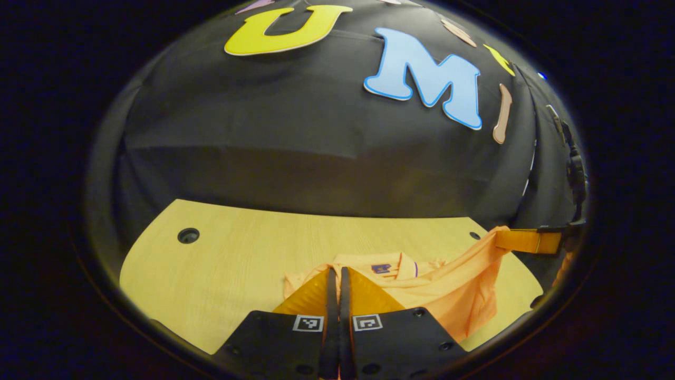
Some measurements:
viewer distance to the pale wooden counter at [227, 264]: 23.1 centimeters.
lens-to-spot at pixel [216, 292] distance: 16.9 centimeters.
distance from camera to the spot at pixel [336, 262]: 29.8 centimeters.
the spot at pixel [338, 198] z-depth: 43.3 centimeters.
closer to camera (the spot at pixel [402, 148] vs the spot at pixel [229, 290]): The spot at pixel [229, 290].
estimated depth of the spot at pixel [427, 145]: 39.2 centimeters.
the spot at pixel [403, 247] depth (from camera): 37.3 centimeters.
